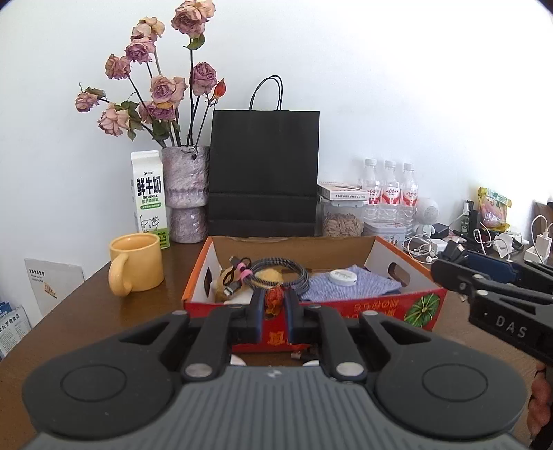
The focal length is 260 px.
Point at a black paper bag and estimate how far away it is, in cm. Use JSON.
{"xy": [263, 161], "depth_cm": 58.0}
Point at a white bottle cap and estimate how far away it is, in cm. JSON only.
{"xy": [342, 277], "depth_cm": 34.7}
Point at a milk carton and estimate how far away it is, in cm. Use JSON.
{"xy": [148, 186], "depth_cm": 53.1}
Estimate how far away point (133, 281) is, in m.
0.378
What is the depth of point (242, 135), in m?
0.566
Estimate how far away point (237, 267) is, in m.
0.339
